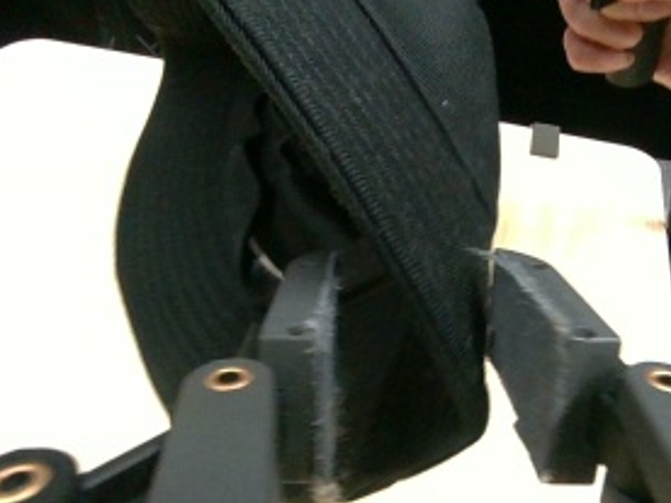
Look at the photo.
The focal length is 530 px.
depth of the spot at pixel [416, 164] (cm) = 11
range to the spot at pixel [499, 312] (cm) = 9
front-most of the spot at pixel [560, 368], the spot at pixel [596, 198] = spot at pixel [560, 368]
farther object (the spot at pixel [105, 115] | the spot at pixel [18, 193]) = spot at pixel [105, 115]
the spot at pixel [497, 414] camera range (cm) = 23
